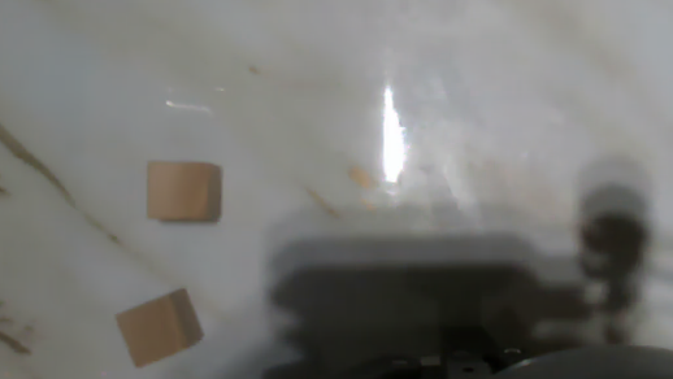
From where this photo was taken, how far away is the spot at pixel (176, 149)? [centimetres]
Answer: Depth: 21.9 cm.
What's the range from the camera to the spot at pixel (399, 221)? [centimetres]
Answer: Around 21.3 cm.
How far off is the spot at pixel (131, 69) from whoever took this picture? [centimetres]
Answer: About 22.0 cm from the camera.
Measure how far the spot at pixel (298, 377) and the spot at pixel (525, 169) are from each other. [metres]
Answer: Straight line: 0.112 m.
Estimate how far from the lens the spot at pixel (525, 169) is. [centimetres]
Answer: Somewhere near 21.0 cm.
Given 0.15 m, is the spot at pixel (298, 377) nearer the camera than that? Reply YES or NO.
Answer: NO
